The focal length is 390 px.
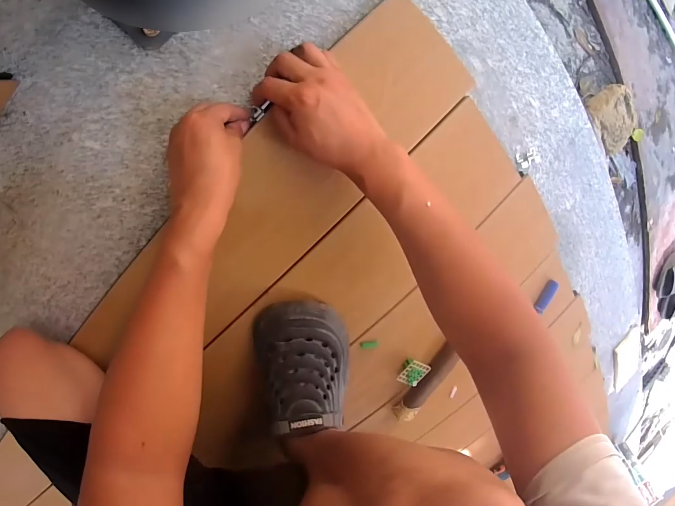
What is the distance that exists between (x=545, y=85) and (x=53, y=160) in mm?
675

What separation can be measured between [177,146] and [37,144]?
209 mm

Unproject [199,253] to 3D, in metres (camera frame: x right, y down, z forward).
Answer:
(-0.113, 0.000, 0.307)

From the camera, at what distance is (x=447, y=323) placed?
36.9 centimetres

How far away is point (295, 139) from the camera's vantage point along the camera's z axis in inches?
14.35

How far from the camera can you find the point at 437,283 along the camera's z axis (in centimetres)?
36.4

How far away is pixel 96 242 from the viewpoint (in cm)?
42.6

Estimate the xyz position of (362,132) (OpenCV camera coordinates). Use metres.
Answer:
(0.026, -0.113, 0.362)

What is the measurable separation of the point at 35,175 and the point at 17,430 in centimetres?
33.2

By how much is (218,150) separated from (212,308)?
0.791 ft

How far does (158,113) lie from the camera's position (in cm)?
38.5

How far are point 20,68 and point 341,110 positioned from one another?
0.379m

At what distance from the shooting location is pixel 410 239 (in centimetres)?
36.7

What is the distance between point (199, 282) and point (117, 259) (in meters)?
0.213

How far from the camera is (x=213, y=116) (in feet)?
1.103

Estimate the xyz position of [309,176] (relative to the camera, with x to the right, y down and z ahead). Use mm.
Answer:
(-30, -85, 431)

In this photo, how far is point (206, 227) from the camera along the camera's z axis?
313 mm

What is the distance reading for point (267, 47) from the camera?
38.7 centimetres
